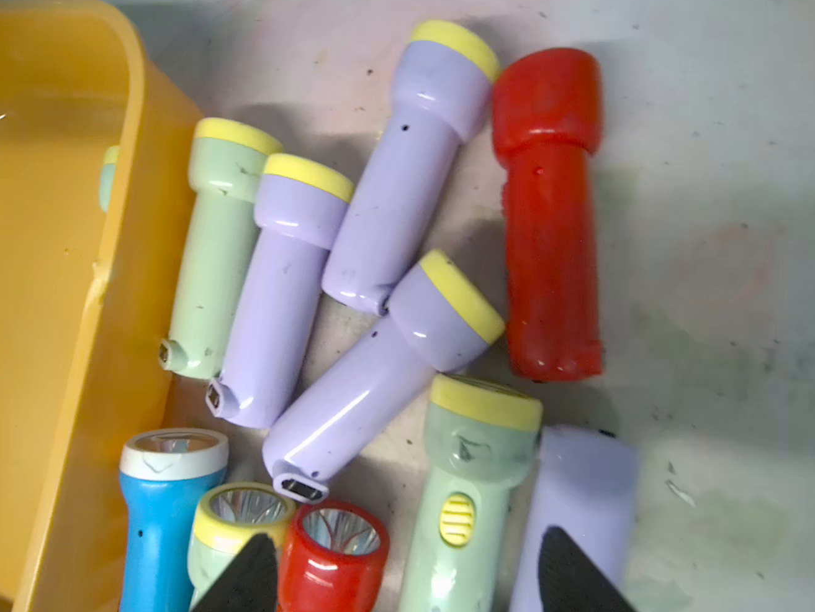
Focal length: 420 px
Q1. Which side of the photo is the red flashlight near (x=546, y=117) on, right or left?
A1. right

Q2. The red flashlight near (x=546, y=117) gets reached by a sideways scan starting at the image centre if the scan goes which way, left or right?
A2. right

